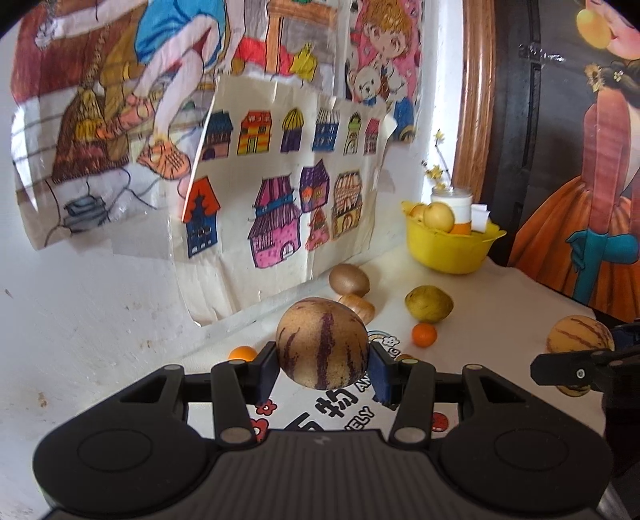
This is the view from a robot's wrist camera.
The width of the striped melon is 4 cm.
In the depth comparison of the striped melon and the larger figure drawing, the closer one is the striped melon.
